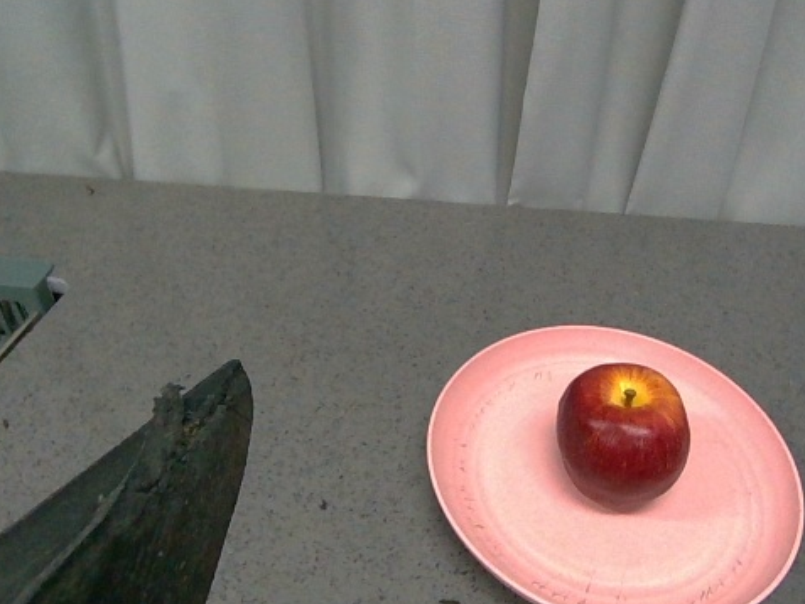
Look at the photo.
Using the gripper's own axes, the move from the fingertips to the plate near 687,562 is 0.12 m right, 0.27 m down and 0.16 m forward.
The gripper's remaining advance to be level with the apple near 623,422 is 0.20 m.
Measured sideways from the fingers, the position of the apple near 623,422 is 0.08 m right.
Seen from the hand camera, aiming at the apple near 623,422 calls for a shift down.
